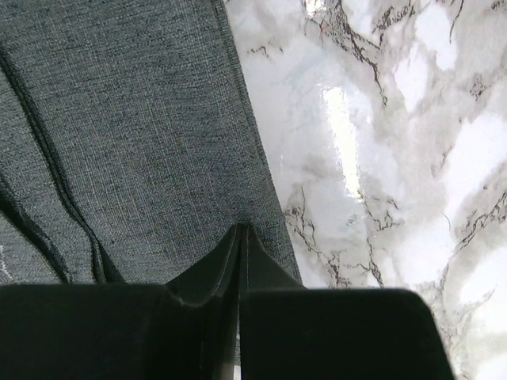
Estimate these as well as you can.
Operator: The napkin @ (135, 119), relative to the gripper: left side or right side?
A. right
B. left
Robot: B.
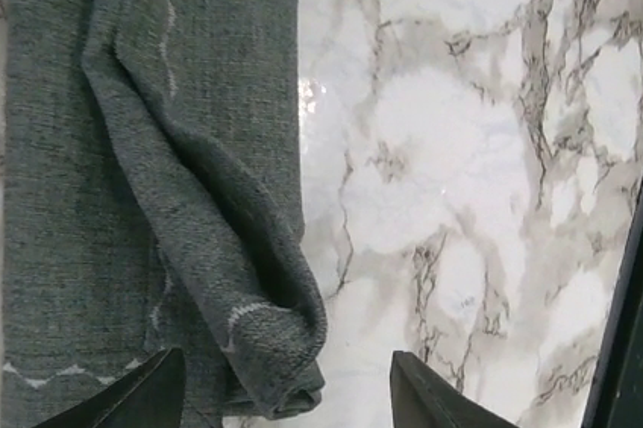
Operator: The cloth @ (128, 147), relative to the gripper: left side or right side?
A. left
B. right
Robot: A.
